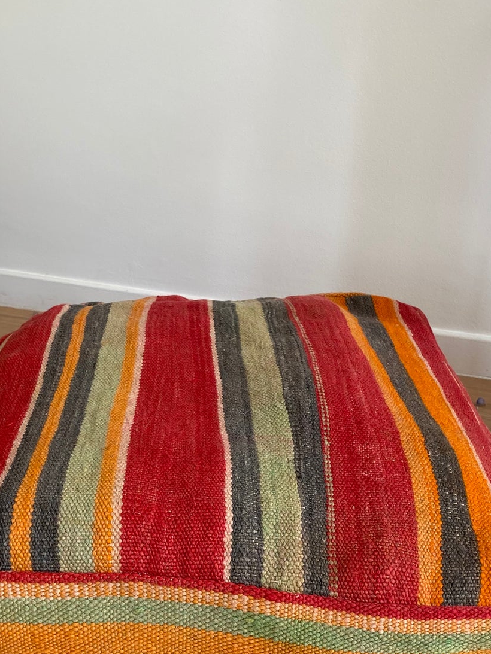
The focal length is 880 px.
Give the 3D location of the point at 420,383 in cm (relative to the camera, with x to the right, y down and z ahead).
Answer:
(22, 7, 114)

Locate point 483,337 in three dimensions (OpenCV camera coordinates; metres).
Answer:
(0.48, 0.02, 1.80)

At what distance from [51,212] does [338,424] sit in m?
1.12

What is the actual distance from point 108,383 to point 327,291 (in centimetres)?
86

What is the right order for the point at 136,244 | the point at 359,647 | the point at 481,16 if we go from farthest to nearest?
1. the point at 136,244
2. the point at 481,16
3. the point at 359,647

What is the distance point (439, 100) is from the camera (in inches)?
65.5

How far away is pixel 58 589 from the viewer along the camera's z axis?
2.74 ft

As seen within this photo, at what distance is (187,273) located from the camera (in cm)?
189

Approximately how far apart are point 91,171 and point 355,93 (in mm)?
566

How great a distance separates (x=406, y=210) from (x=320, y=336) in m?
0.61

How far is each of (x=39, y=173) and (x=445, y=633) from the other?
1384 mm

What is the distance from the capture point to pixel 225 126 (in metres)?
1.77

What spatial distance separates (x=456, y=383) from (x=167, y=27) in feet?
3.12

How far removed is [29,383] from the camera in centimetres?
108

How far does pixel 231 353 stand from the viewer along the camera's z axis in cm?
117

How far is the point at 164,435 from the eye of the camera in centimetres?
97

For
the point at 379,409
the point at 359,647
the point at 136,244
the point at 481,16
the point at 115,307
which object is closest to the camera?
the point at 359,647

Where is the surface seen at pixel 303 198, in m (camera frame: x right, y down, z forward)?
(0.11, -0.25, 1.78)

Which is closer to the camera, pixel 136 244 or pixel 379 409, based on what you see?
pixel 379 409

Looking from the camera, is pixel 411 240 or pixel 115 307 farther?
pixel 411 240

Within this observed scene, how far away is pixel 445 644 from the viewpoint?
85 cm

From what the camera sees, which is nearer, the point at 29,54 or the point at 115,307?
the point at 115,307

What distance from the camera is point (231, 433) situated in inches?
38.8
